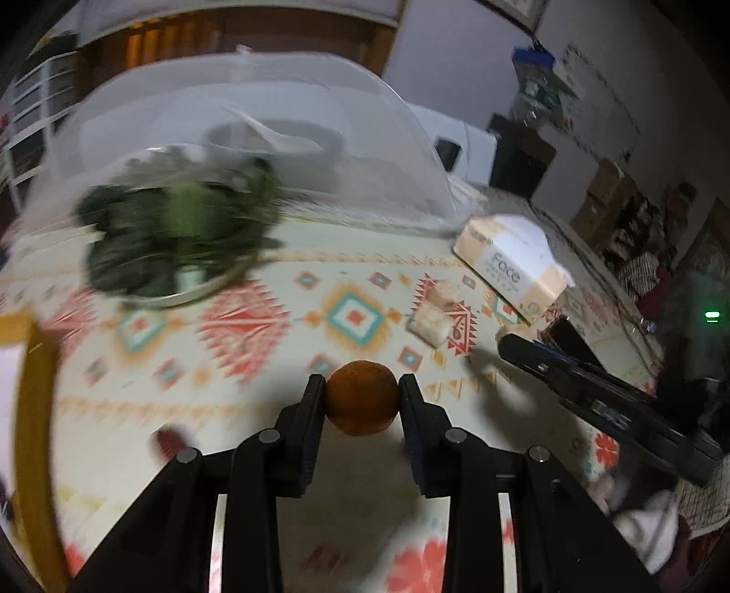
Say the depth of the patterned tablecloth @ (255, 365). [inches] No need to be exact. Just the number. 7
What's the distance from my viewpoint to the small orange fruit @ (362, 397) (inches)? No need to be exact. Just the number. 4
Is pixel (481, 150) out past 20 inches from the camera? Yes.
How distant is the patterned tablecloth @ (255, 365) from the small orange fruit @ (362, 397) (inches)? No need to be exact. Just the number. 4
Along the viewing direction, how far away is pixel (566, 169) (inches)? No need to be exact. Just the number. 61
need distance pixel (481, 150) to pixel (193, 181)
[inches] No need to be exact. Just the number. 37
Camera-to-pixel (193, 181) range (inches)? No need to be exact. Just the number. 8
